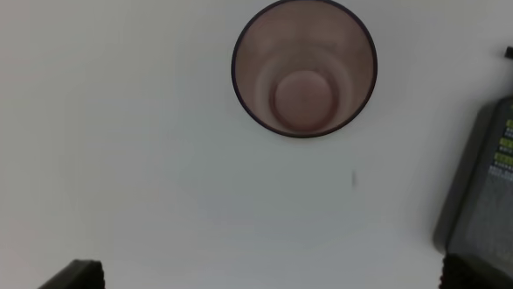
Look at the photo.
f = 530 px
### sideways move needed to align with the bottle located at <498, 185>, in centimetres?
Right: 13.3cm

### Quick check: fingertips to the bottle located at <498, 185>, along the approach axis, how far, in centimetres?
Roughly 16.6cm

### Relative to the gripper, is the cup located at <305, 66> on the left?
No

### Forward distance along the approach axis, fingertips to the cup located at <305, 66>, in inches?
Roughly 9.5in

